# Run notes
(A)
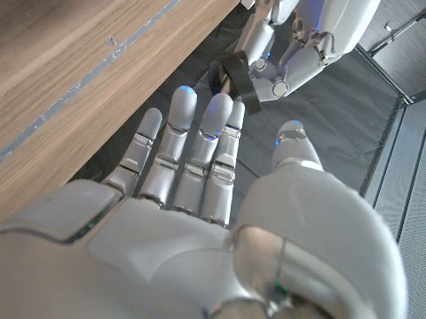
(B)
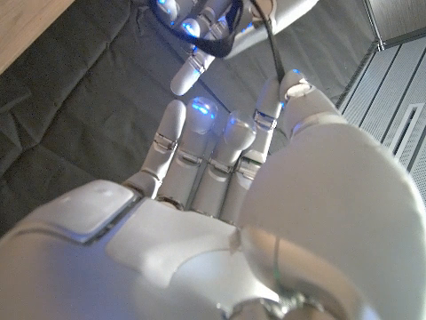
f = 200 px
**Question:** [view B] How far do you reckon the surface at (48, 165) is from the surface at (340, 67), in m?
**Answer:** 1.12

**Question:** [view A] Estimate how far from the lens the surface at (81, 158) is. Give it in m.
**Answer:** 0.46

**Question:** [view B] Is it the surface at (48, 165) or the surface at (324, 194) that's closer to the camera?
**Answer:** surface at (324, 194)

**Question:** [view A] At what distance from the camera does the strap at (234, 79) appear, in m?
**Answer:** 0.17

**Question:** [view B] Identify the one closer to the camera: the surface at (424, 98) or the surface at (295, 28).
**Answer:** surface at (295, 28)

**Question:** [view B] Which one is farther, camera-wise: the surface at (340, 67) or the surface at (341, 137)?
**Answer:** surface at (340, 67)

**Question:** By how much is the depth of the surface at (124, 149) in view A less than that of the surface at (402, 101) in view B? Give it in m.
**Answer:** 0.93

